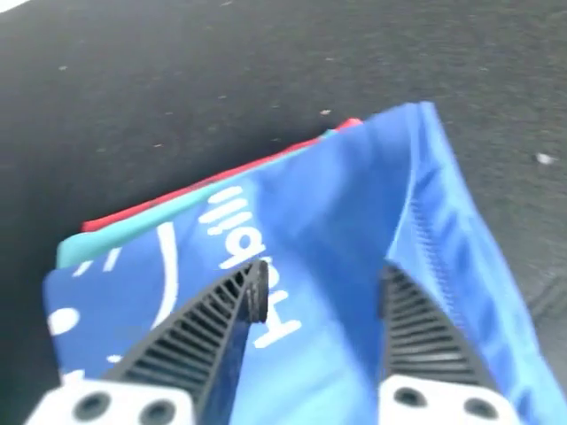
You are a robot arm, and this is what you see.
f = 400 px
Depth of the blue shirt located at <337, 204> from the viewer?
Approximately 7.2 inches
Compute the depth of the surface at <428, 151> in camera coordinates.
Approximately 7.5 inches
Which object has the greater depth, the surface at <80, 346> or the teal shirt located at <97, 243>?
The teal shirt located at <97, 243>
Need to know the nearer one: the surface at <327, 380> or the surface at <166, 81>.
The surface at <327, 380>
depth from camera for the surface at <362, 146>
Approximately 7.3 inches
